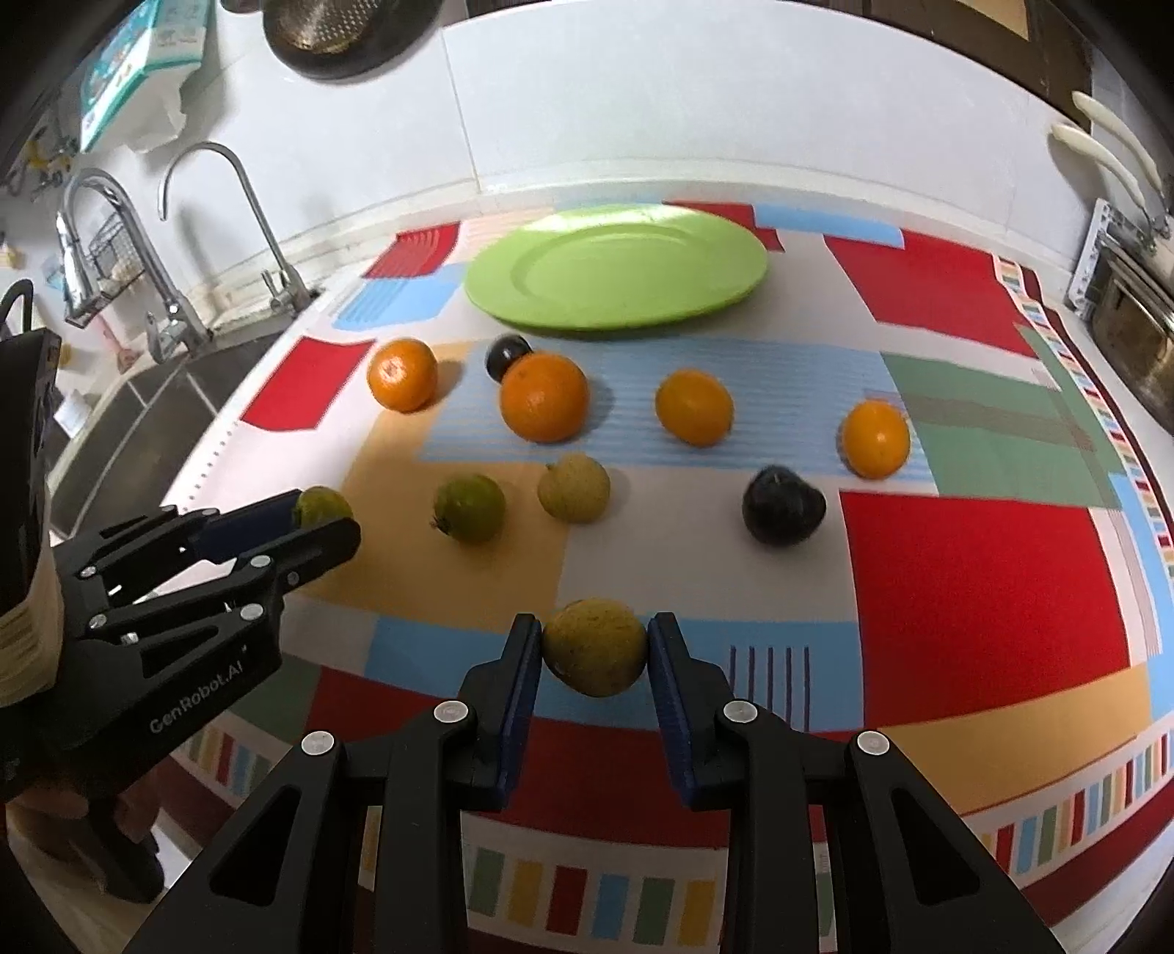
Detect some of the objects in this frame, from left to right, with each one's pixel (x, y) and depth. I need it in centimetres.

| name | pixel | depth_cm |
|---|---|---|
| metal faucet | [293, 296] | 38.3 |
| orange fruit | [402, 375] | 21.0 |
| dark purple fruit | [503, 352] | 21.9 |
| orange fruit | [544, 397] | 18.1 |
| green plate | [599, 268] | 29.6 |
| orange fruit | [693, 405] | 17.6 |
| dark purple fruit | [779, 508] | 14.6 |
| orange fruit | [875, 439] | 15.6 |

